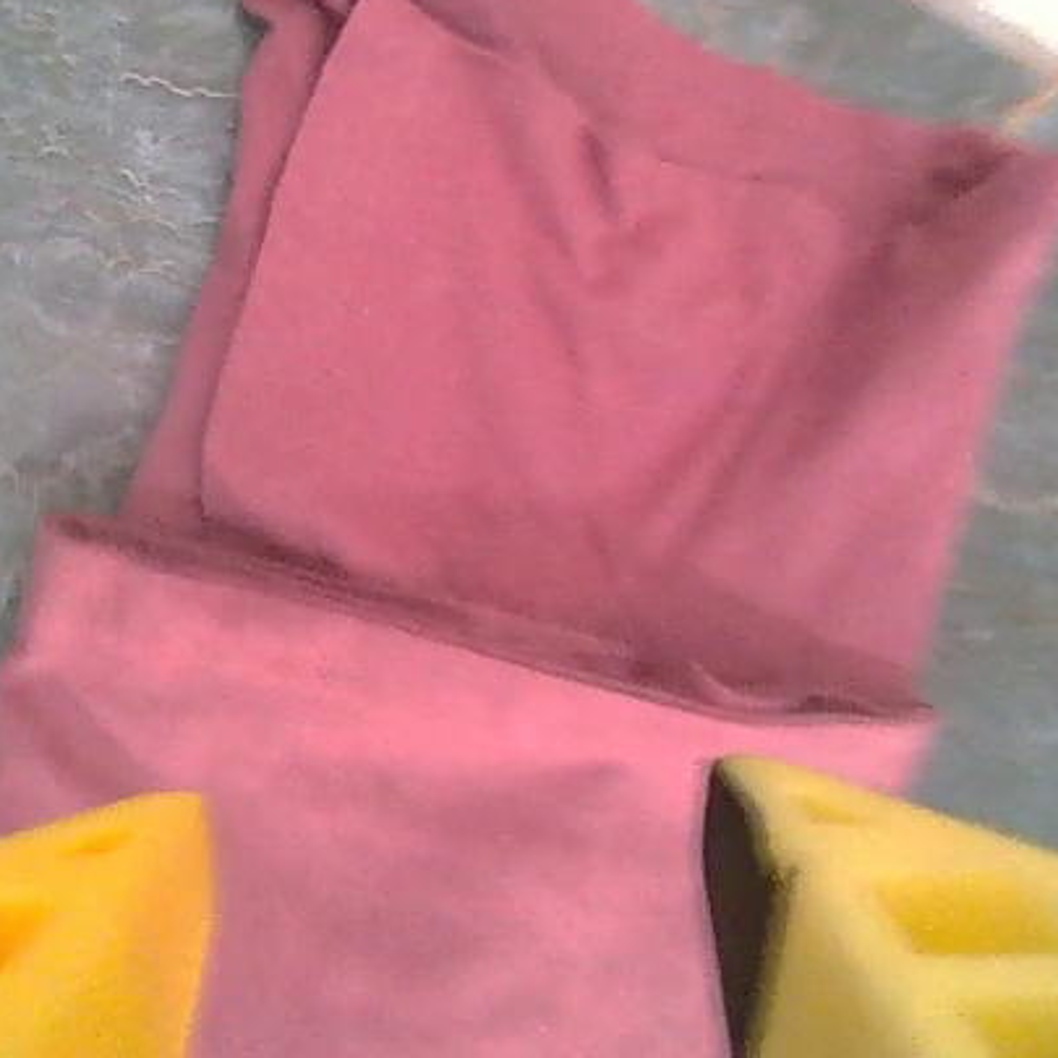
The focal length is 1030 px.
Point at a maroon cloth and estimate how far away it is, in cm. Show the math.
Position in the image: (547, 495)
Opposite edges: (169, 403), (922, 647)
Apparent size = sqrt((922 - 169)^2 + (647 - 403)^2) = 792 px
True size ≈ 19.0 cm
Depth = focal length * true size / apparent size = 1030 * 19.0 / 792 = 24.7 cm
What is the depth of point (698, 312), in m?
0.27
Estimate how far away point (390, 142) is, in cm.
23.7
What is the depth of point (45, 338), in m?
0.22
